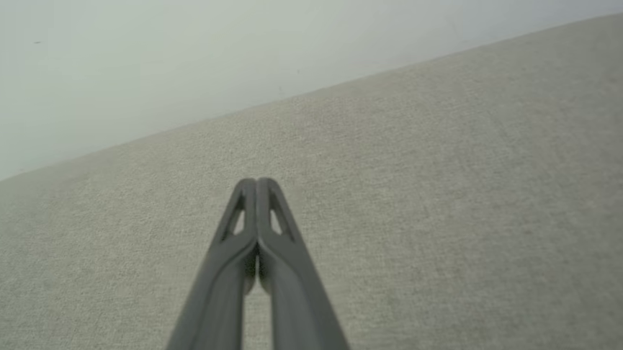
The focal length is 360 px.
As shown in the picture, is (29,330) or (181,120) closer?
(29,330)

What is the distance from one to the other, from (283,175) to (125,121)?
0.488 meters

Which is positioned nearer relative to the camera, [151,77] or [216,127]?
[216,127]

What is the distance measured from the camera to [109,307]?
22.9 cm

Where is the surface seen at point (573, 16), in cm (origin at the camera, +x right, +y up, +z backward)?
(36.5, 22.2, -53.8)

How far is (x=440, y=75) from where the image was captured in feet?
1.229

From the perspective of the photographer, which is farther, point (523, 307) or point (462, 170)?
point (462, 170)

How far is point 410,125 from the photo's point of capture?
0.309m

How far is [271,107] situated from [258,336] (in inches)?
11.60

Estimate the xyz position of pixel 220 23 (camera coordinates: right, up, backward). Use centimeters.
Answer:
(-14.0, 23.7, -53.3)

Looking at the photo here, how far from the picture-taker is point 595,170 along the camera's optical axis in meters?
0.228

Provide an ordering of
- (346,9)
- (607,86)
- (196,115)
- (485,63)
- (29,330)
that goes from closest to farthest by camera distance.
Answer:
(29,330)
(607,86)
(485,63)
(346,9)
(196,115)

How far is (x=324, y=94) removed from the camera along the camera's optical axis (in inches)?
16.86

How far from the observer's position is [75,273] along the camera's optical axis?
264mm

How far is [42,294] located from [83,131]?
1.640ft

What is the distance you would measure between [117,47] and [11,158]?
16.82 inches

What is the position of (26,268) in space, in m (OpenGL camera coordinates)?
(-0.261, -0.087, -0.287)

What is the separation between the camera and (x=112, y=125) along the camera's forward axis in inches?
25.32

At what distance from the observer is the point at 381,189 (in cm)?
25.6

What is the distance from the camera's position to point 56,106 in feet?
2.031

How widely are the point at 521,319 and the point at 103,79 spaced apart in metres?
0.666

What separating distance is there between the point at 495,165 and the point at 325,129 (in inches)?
5.66

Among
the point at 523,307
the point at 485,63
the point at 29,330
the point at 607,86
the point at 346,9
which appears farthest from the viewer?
the point at 346,9
